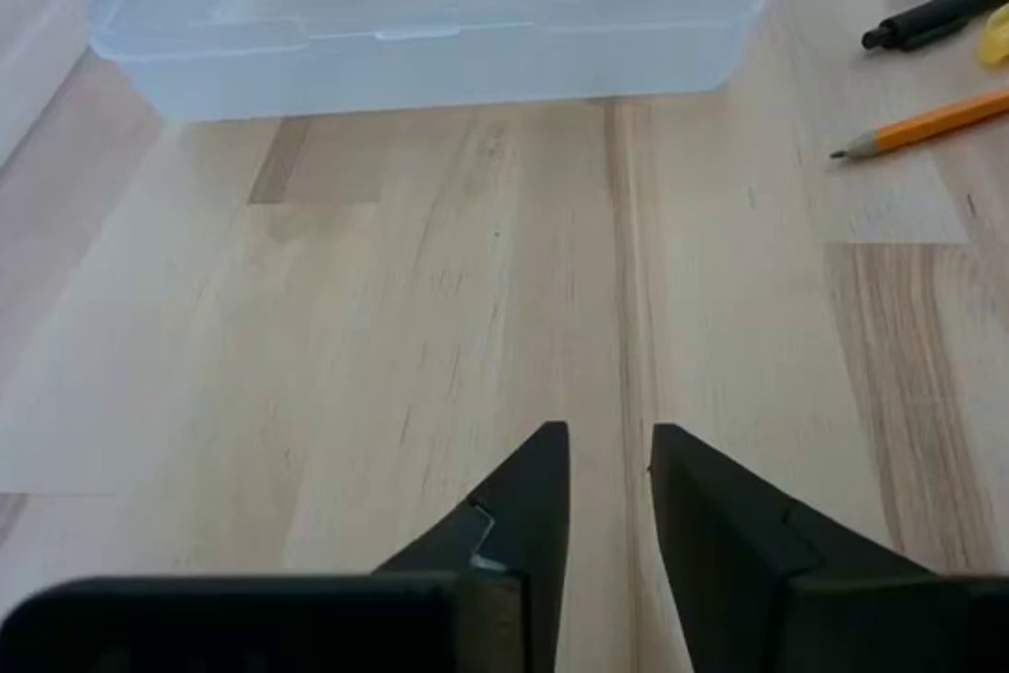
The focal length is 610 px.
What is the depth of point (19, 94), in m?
0.232
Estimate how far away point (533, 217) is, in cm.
18.8
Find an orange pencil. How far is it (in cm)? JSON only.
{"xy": [989, 103], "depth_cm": 19.9}
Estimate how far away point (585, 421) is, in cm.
15.1
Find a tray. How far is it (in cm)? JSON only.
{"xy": [419, 45], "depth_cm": 20.7}
